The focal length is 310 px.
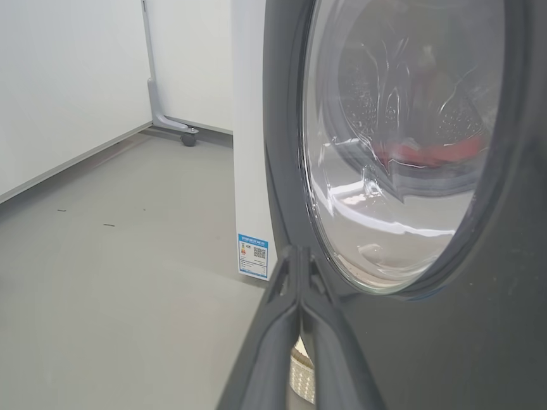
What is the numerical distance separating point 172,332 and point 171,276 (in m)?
0.110

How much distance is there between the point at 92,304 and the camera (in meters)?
0.499

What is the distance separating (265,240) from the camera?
1.863ft

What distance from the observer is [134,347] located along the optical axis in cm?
46.4

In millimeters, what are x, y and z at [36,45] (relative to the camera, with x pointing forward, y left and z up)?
(772, 566, 381)

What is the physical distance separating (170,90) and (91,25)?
0.296 metres

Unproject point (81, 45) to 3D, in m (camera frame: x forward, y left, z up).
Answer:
(0.863, 0.511, 0.425)

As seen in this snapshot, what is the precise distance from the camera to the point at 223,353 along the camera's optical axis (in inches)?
19.03

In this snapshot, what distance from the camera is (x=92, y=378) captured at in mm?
420

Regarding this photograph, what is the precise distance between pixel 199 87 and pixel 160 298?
2.534 feet

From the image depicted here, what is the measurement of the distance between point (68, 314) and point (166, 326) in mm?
147

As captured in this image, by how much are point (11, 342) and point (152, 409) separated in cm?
22.0

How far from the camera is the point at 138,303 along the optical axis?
51.8cm

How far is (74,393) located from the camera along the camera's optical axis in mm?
401

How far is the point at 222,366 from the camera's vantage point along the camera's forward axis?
0.468 metres

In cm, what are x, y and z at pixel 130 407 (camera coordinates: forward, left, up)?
(40.2, 18.9, -26.9)

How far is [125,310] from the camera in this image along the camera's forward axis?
50.5 cm

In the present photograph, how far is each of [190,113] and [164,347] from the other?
0.860 m
